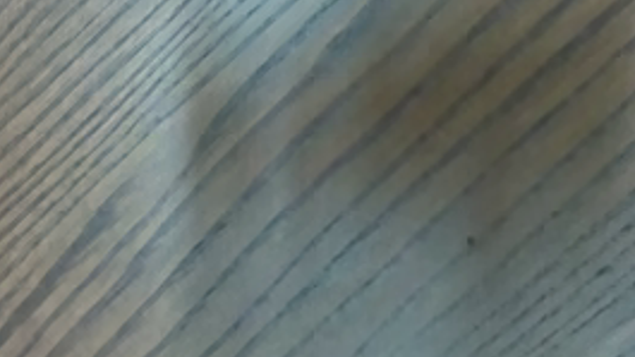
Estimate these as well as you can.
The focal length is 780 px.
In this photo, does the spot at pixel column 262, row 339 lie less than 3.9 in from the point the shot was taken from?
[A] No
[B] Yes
[A] No
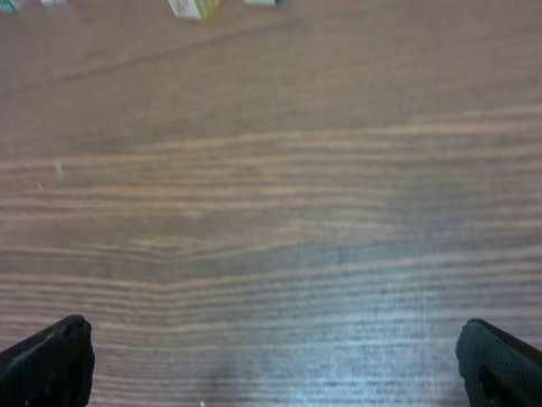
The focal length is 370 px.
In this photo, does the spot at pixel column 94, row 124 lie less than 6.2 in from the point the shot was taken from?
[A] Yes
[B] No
[B] No
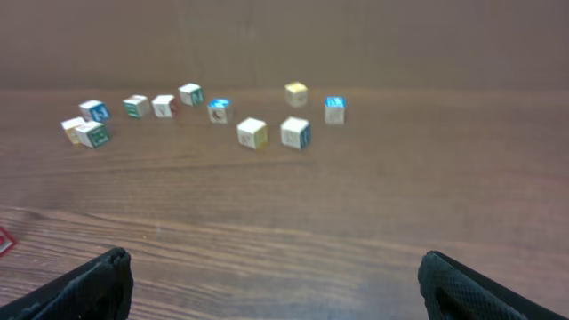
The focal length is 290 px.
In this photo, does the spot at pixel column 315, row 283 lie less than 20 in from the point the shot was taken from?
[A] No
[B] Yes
[B] Yes
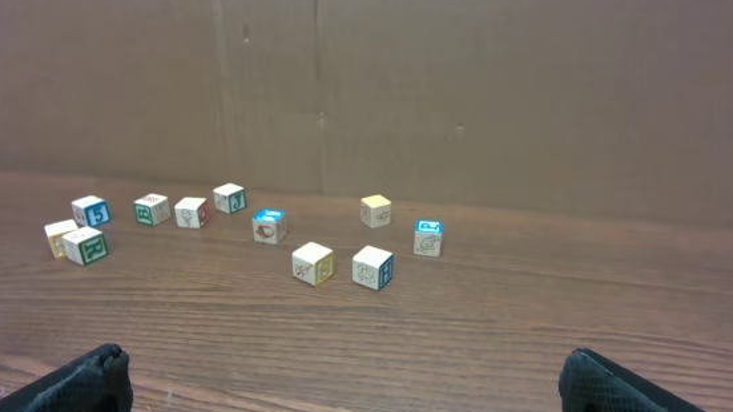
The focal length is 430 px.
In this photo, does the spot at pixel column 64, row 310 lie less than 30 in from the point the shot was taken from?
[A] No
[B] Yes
[B] Yes
